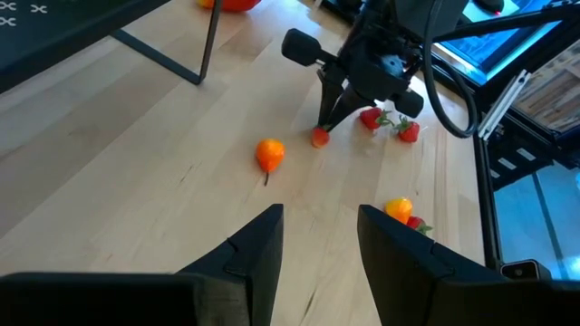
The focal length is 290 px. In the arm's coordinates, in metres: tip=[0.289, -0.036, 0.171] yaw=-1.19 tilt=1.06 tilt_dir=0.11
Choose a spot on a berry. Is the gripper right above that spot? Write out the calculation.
Berry: at (319, 137)
Going straight down, the gripper lands at: (211, 308)
Error right in the image ≈ 0.101 m
Error up in the image ≈ 0.212 m
Image right, in the arm's axes = (cos(yaw), sin(yaw)) = (cos(-1.19), sin(-1.19)) = (0.372, -0.928)
Image up, in the arm's axes = (-sin(yaw), cos(yaw)) = (0.928, 0.372)
Move = error right * image right + error up * image up = 0.101 * (0.372, -0.928) + 0.212 * (0.928, 0.372) = (0.234, -0.015) m
Goal = tip + move = (0.289, -0.036) + (0.234, -0.015) = (0.523, -0.051) m
Distance to move = sqrt(0.234^2 + (-0.015)^2) = 0.234 m
Lined up (within 0.02 m)? 0.234 >= 0.02, so no
